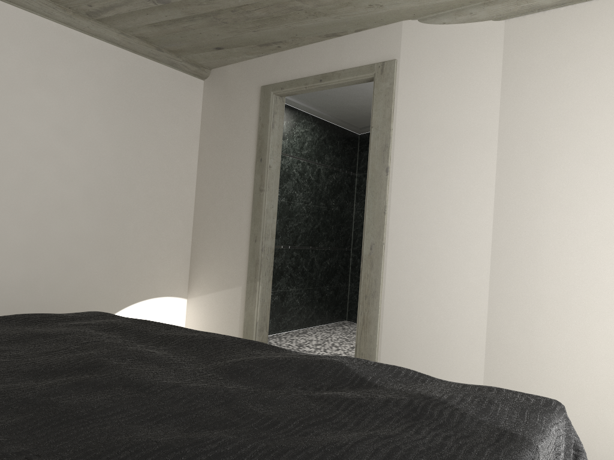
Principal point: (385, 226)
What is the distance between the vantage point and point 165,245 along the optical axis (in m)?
4.89

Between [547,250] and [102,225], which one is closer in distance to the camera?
[547,250]

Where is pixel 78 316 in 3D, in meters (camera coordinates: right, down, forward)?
(-1.37, 0.40, 2.34)

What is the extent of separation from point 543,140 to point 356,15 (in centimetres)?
160

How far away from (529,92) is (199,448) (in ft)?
9.41

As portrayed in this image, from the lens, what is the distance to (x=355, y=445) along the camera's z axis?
1036mm

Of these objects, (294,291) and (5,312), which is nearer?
(5,312)

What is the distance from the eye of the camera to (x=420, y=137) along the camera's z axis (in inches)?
142

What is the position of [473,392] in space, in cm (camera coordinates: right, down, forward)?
(26, 49, 154)

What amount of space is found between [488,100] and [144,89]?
3.08 meters

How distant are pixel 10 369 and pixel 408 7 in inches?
119

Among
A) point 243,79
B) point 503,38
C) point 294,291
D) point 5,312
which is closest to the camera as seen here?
point 503,38

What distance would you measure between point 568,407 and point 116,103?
4.14m

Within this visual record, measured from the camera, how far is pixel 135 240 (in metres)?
4.61

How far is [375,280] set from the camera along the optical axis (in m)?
3.71

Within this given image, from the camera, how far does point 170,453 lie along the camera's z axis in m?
0.95

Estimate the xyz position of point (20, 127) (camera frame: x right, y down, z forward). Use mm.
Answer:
(-2614, -705, 3755)

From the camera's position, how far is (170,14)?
153 inches

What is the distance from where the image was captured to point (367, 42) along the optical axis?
3915mm

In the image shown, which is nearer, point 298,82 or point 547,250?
point 547,250

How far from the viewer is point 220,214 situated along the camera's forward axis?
4906mm

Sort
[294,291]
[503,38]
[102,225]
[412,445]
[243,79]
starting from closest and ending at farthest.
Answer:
[412,445] < [503,38] < [102,225] < [243,79] < [294,291]

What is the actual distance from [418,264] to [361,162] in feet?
14.5
